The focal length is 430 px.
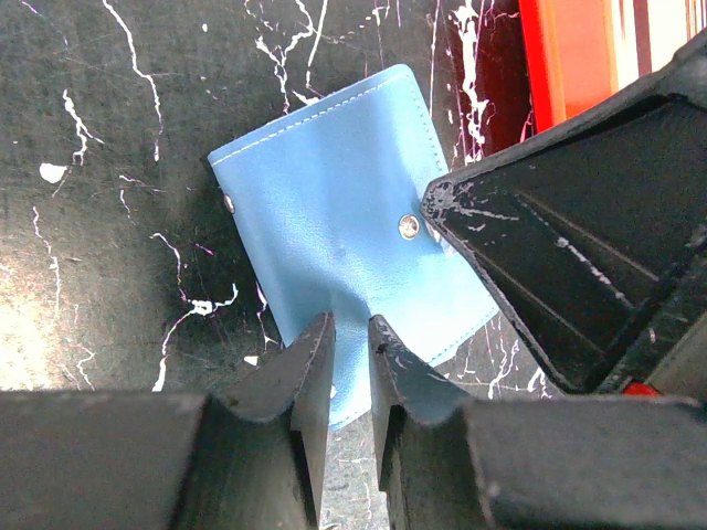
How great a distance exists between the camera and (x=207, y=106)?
0.14m

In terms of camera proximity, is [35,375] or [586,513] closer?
[586,513]

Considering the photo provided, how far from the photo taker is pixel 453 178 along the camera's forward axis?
0.424ft

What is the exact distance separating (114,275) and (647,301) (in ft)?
0.45

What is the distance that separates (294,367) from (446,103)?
5.19 inches

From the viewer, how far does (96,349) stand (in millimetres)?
130

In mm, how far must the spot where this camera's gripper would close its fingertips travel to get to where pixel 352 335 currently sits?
4

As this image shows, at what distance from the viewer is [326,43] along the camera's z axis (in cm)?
15.2

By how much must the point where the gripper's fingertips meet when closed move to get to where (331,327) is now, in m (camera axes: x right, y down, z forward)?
(-0.006, 0.000, -0.009)

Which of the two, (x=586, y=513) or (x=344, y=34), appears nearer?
(x=586, y=513)

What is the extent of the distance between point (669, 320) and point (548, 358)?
3.6cm

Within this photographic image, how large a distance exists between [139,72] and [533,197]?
0.388ft

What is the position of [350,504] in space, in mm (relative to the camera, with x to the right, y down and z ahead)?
(-2, 96, 175)

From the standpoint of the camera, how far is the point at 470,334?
0.549 feet

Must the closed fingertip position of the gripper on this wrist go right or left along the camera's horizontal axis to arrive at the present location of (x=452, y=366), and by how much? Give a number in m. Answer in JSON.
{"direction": "right", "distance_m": 0.045}

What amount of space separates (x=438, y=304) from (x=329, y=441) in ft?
0.22

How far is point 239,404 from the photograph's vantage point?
0.07 metres

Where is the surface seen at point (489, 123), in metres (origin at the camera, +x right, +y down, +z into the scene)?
(0.059, -0.064, 0.188)

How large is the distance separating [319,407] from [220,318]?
0.183 ft

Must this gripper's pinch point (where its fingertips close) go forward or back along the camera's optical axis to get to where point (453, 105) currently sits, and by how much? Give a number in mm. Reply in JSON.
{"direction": "forward", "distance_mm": 29}

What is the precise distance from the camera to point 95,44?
12.3cm

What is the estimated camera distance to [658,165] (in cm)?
8.1

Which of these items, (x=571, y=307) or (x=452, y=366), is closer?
(x=571, y=307)

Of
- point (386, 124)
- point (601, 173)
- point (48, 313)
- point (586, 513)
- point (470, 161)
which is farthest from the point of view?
point (470, 161)

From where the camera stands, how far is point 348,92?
141mm

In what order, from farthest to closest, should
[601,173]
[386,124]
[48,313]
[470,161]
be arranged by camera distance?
1. [470,161]
2. [386,124]
3. [48,313]
4. [601,173]

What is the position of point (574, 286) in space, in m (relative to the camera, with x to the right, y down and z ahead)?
(0.049, 0.004, 0.096)
